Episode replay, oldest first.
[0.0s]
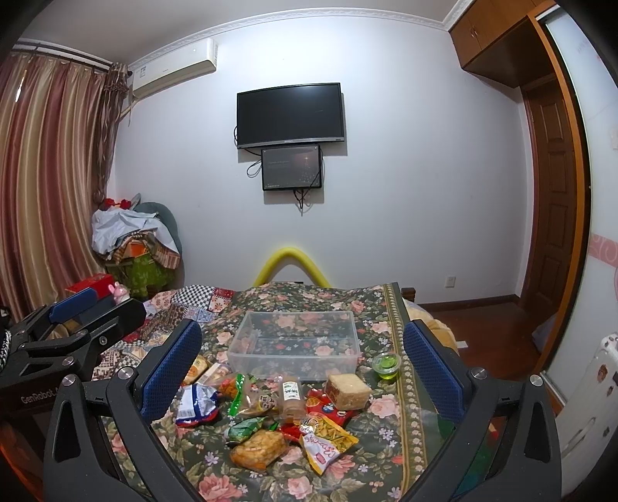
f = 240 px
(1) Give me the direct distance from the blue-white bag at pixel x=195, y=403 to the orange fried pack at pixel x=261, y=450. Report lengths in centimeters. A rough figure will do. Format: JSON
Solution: {"result_cm": 16}
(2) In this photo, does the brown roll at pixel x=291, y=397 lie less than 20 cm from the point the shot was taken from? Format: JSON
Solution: {"result": false}
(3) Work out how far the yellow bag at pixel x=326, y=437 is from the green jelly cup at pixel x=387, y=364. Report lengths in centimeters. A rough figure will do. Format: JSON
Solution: {"result_cm": 20}
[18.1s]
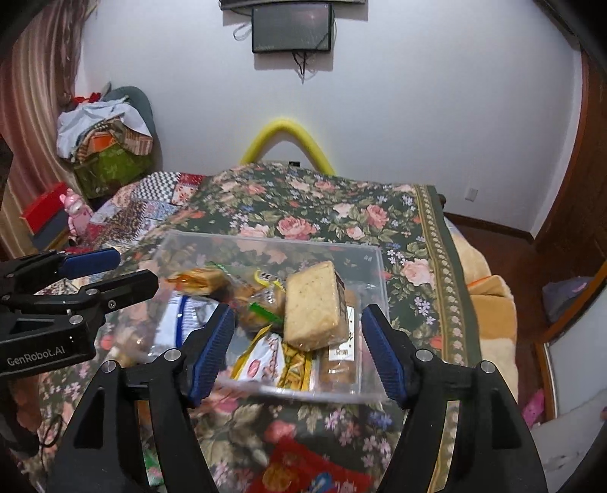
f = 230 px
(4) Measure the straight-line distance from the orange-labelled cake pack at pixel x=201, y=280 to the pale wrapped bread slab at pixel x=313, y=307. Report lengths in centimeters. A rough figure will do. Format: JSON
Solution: {"result_cm": 11}
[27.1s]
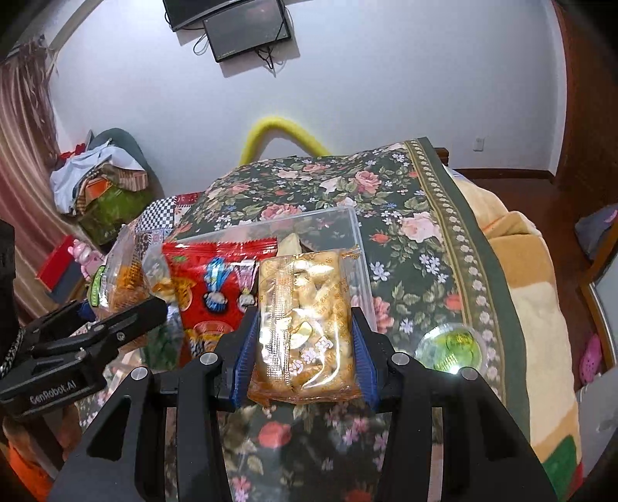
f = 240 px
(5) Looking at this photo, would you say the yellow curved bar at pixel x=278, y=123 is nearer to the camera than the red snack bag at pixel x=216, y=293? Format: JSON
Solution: {"result": false}
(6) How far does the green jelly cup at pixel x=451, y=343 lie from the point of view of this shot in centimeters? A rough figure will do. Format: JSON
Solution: {"result_cm": 14}
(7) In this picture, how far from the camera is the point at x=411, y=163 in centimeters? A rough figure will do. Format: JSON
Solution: {"result_cm": 40}
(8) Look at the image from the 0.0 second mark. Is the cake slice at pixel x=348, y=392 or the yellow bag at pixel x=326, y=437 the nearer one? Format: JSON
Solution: {"result": "yellow bag"}
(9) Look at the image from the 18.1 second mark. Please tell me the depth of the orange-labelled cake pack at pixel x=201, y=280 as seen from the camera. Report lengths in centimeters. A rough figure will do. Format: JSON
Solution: {"result_cm": 22}
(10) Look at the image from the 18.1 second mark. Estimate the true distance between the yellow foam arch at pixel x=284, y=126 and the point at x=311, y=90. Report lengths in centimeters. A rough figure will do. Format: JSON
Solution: {"result_cm": 26}
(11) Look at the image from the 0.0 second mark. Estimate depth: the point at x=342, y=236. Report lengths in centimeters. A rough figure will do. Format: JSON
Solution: {"result_cm": 164}
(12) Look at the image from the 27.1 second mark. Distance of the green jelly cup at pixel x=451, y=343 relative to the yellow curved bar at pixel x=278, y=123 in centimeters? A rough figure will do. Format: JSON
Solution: {"result_cm": 129}
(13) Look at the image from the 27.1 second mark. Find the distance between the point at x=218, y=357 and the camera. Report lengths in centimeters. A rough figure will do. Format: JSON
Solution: {"result_cm": 8}
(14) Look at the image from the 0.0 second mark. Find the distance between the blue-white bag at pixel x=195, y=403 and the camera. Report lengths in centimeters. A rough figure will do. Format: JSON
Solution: {"result_cm": 32}
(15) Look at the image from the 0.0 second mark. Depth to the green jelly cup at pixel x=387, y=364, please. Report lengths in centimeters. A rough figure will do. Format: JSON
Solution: {"result_cm": 41}
